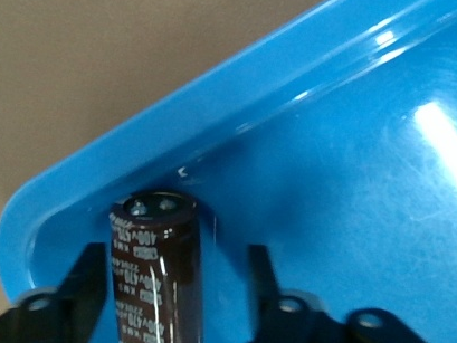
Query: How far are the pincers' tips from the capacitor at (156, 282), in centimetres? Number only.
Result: 3.2
